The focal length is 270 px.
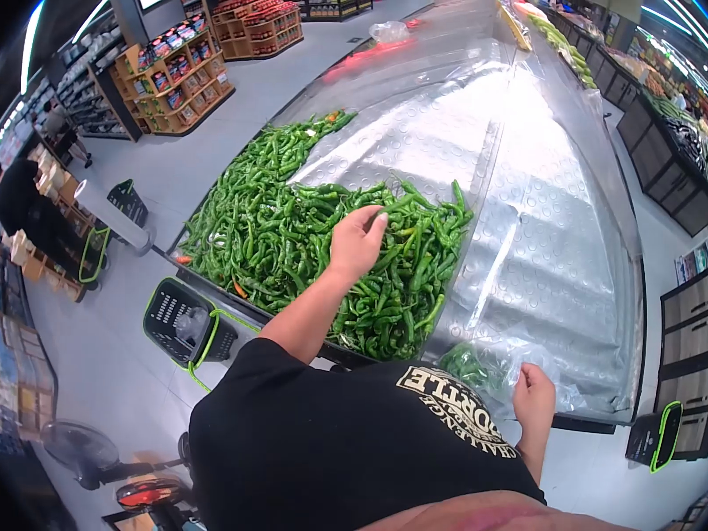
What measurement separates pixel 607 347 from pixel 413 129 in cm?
76.3

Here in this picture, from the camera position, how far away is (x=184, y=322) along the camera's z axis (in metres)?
1.33

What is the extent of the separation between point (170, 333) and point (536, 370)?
5.718ft

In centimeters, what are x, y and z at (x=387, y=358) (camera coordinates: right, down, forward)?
(7.0, 19.8, 55.2)

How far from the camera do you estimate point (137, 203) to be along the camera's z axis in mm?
1776

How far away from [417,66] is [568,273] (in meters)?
0.73

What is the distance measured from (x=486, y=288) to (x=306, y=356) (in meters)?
0.40

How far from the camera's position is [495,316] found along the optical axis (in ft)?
1.80

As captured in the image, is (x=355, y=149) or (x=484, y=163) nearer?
(x=484, y=163)

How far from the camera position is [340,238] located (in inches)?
17.82

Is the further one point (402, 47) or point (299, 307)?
point (402, 47)

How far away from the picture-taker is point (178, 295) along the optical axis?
1.42 metres

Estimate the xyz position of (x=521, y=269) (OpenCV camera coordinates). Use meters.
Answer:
(0.372, 0.011, 0.528)

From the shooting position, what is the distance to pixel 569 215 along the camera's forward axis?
1.595ft

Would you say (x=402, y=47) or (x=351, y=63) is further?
(x=351, y=63)

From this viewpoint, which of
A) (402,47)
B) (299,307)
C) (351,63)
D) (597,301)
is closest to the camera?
(299,307)

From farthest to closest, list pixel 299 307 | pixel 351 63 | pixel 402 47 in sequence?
pixel 351 63 → pixel 402 47 → pixel 299 307

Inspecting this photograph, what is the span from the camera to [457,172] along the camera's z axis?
543mm

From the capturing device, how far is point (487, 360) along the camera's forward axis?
1.494 feet

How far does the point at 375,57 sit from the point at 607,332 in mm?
1290

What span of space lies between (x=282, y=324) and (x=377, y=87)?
742 mm

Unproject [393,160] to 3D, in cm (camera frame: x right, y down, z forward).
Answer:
(8.7, -23.6, 57.6)

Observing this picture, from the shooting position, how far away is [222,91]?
8.090ft
